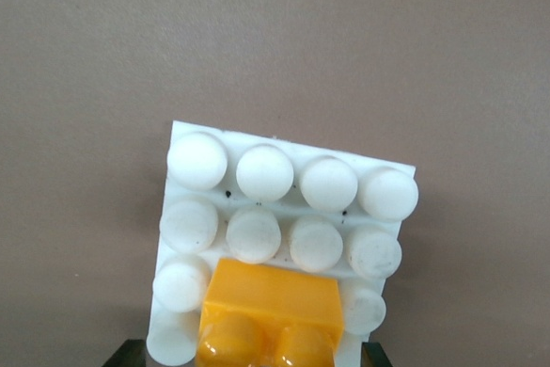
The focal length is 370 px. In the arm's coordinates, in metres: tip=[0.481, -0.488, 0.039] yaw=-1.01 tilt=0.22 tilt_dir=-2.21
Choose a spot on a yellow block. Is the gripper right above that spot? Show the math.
Yellow block: at (271, 317)
Going straight down, the gripper lands at: (254, 348)
Offset right in the image: about 0.008 m
Offset up in the image: about 0.015 m
Image right, in the arm's axes = (cos(yaw), sin(yaw)) = (cos(-1.01), sin(-1.01)) = (0.532, -0.847)
Image up, in the arm's axes = (-sin(yaw), cos(yaw)) = (0.847, 0.532)
Move = offset right * image right + offset up * image up = 0.008 * (0.532, -0.847) + 0.015 * (0.847, 0.532) = (0.017, 0.001) m
Target = tip + move = (0.481, -0.488) + (0.017, 0.001) = (0.498, -0.487) m
Length of the move = sqrt(0.017^2 + 0.001^2) = 0.017 m
Lined up (within 0.02 m)? 0.017 < 0.02, so yes
